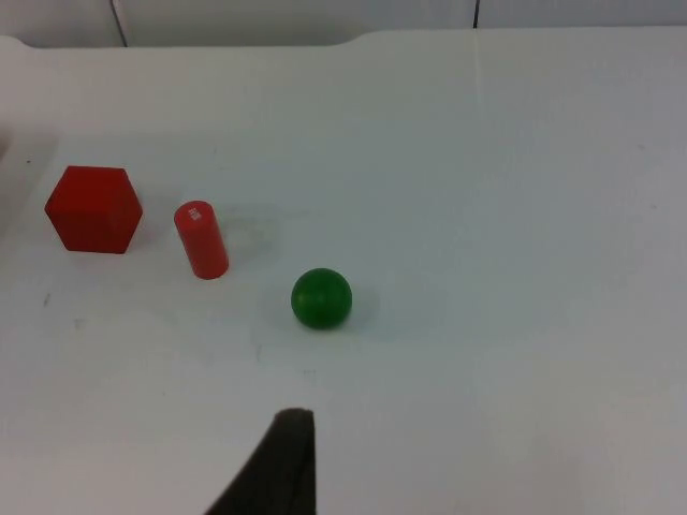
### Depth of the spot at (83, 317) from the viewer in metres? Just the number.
0.493

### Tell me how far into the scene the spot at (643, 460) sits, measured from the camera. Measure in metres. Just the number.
0.400

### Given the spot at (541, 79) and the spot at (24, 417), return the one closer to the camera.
spot at (24, 417)

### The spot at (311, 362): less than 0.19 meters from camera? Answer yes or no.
no

